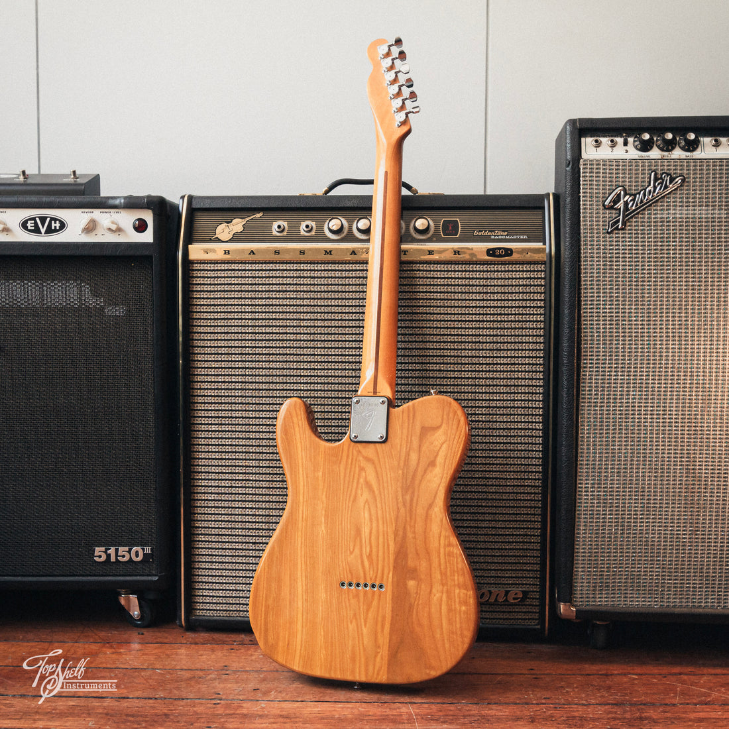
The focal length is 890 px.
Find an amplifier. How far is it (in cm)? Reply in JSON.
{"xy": [314, 356], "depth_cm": 142.9}
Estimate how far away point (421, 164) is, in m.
1.737
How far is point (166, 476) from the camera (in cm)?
143.9
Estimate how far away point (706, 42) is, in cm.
169.5
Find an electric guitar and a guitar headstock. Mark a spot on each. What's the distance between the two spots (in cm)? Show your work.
Electric guitar: at (372, 489), depth ~ 127.6 cm
Guitar headstock: at (391, 87), depth ~ 139.2 cm
Gap across the image ~ 61.0 cm
Depth gap = 139.2 - 127.6 = 11.6 cm
Distance = sqrt(gap across the image**2 + depth gap**2) = sqrt(61.0**2 + 11.6**2) = 62.1 cm
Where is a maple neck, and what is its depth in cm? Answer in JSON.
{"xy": [384, 238], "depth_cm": 136.9}
